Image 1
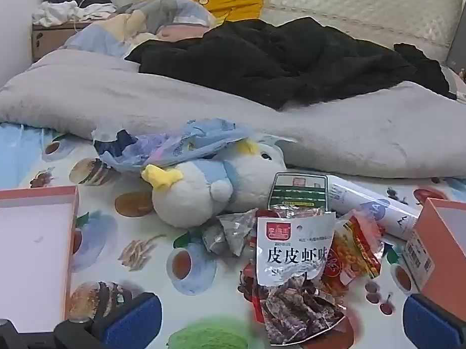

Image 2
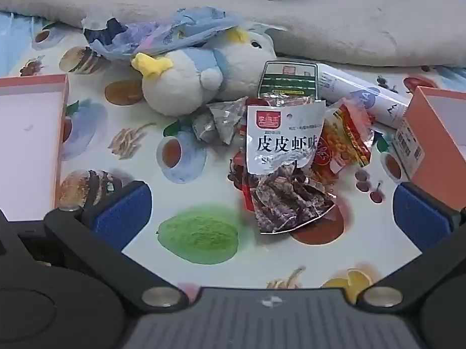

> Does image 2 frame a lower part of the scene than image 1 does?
yes
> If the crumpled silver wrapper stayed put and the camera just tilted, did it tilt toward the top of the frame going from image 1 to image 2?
no
